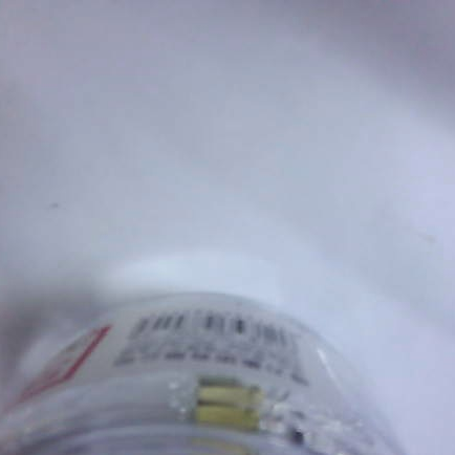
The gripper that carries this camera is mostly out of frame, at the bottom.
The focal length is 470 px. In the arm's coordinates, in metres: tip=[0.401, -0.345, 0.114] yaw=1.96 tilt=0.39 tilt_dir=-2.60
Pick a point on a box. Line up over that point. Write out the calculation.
Box: at (203, 419)
Going straight down, the gripper lands at: (205, 387)
Offset right in the picture ≈ 0.005 m
Offset up in the picture ≈ 0.013 m (measured in the arm's xy plane; from this camera angle, the point appears below the landing spot)
Picture right, in the arm's axes = (cos(yaw), sin(yaw)) = (cos(1.96), sin(1.96)) = (-0.379, 0.925)
Picture up, in the arm's axes = (-sin(yaw), cos(yaw)) = (-0.925, -0.379)
Move = offset right · picture right + offset up · picture up = 0.005 · (-0.379, 0.925) + 0.013 · (-0.925, -0.379) = (-0.014, 0.000) m
Goal = tip + move = (0.401, -0.345) + (-0.014, 0.000) = (0.387, -0.345) m
Distance to move = √((-0.014)² + 0.000²) = 0.014 m
Lined up to begin with (within 0.02 m)? 0.014 < 0.02, so yes
